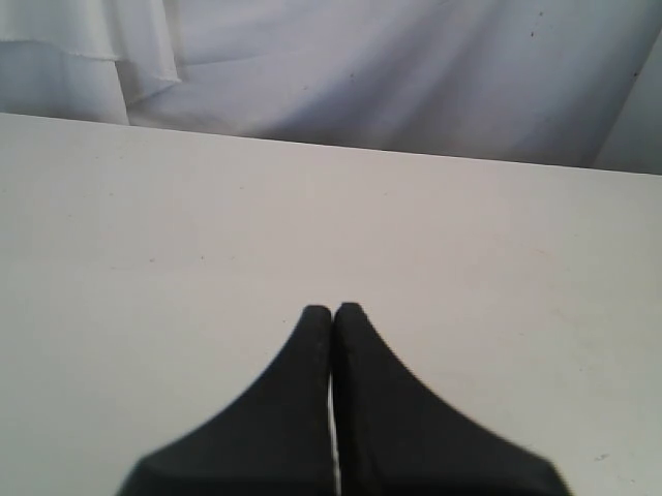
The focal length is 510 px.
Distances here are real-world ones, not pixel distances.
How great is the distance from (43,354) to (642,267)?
0.525 meters

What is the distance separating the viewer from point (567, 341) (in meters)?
0.402

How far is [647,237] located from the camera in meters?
0.554

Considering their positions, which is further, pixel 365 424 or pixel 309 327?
pixel 309 327

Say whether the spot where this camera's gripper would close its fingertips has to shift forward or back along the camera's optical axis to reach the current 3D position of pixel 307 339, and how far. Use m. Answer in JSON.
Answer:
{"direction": "back", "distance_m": 0.023}

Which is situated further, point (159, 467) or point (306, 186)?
point (306, 186)

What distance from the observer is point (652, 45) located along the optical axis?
32.39 inches

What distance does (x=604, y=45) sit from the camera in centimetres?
82.7

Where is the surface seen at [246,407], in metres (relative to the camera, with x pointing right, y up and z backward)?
(-0.012, -0.026, -0.072)

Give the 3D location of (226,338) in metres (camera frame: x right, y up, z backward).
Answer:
(-0.076, -0.083, -0.375)

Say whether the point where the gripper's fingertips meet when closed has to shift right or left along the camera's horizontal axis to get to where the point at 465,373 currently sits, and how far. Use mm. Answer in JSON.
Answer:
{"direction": "right", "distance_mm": 96}

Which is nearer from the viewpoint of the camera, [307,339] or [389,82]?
[307,339]

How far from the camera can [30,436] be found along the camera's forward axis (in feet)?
0.977

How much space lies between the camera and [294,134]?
889 millimetres

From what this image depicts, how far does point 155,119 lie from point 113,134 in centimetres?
22.0

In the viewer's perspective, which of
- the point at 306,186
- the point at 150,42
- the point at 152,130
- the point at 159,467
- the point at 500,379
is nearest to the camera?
the point at 159,467

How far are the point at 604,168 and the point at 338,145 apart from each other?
48.8 centimetres

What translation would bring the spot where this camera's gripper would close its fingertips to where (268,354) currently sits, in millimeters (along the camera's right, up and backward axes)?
(-45, -61, -244)

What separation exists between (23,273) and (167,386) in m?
0.181

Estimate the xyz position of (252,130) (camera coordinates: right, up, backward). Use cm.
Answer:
(-13.2, 16.4, -88.4)

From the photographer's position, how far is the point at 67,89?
2.636ft

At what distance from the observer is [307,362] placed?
3.45 inches

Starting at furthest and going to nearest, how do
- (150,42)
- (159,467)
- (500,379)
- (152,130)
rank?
(150,42) → (152,130) → (500,379) → (159,467)

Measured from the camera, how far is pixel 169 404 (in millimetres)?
323

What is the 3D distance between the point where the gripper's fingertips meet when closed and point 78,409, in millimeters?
263

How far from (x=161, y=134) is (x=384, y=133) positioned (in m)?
0.390

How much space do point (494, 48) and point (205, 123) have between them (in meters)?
0.498
